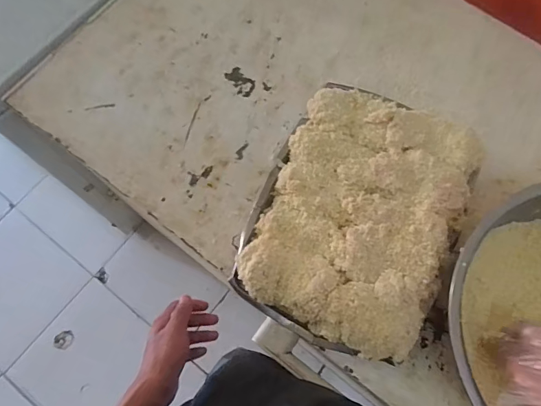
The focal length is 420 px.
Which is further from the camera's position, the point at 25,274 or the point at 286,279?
the point at 25,274

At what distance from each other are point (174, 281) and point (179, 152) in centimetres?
88.5

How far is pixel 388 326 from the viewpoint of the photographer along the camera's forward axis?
1.794 feet

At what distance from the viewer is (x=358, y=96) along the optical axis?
67.0 cm

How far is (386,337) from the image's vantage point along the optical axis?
0.546 m

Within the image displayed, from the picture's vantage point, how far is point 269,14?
77.9 centimetres

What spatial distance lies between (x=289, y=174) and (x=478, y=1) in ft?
2.117

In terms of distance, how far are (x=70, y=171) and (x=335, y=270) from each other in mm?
792

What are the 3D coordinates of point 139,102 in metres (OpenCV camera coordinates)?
(-0.225, -0.171, 0.731)

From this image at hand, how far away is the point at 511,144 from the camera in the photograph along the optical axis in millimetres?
696

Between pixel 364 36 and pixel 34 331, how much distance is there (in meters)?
1.436

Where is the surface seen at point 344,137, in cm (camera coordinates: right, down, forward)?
(11.5, -10.0, 64.4)

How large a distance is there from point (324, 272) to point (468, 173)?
0.263 m

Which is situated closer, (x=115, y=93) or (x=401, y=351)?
(x=401, y=351)

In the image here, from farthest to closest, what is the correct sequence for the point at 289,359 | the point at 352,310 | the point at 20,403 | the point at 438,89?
the point at 20,403
the point at 438,89
the point at 289,359
the point at 352,310

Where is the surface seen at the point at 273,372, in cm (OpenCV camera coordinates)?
(0.4, 20.7, 51.3)

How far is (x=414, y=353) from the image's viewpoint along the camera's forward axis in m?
0.594

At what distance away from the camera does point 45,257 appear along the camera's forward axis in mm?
1539

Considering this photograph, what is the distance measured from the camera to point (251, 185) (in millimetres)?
681

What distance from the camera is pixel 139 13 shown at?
774 mm

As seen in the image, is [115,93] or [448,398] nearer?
[448,398]

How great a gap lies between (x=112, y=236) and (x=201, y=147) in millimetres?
945

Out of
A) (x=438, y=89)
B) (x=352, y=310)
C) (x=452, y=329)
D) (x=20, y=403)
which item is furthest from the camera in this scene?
(x=20, y=403)
